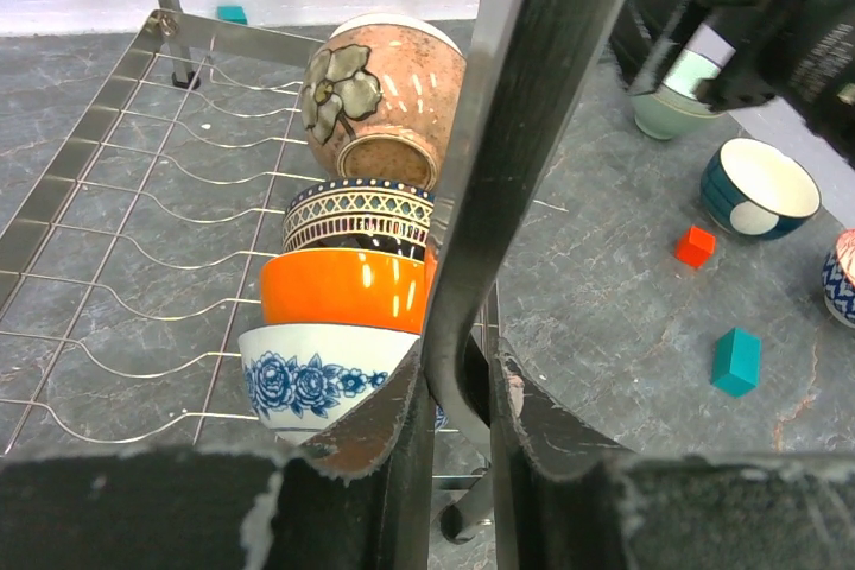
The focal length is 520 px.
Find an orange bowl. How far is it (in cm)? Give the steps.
Location: (325, 285)
Opposite edges: (341, 323), (346, 249)
Size in the image = sqrt((346 - 341)^2 + (323 - 249)^2) = 74 px
Actual size: about 3.4 cm
Distance = focal length * actual size / size in the image = 520 * 3.4 / 74 = 23.9 cm
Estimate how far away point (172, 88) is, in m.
0.474
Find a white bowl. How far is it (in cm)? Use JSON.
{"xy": [318, 367], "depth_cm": 22.3}
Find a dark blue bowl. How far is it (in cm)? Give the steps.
Location: (759, 189)
Opposite edges: (708, 162), (804, 222)
Size in the image = sqrt((804 - 708)^2 + (222 - 162)^2) = 113 px
Actual size: about 10.4 cm
Distance = focal length * actual size / size in the image = 520 * 10.4 / 113 = 47.9 cm
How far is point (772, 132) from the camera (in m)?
0.678
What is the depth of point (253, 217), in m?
0.413
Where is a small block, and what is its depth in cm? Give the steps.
Location: (739, 344)
Opposite edges: (732, 395), (742, 329)
Size in the image = sqrt((742 - 732)^2 + (395 - 329)^2) = 67 px
Actual size: about 5.6 cm
Distance = focal length * actual size / size in the image = 520 * 5.6 / 67 = 43.5 cm
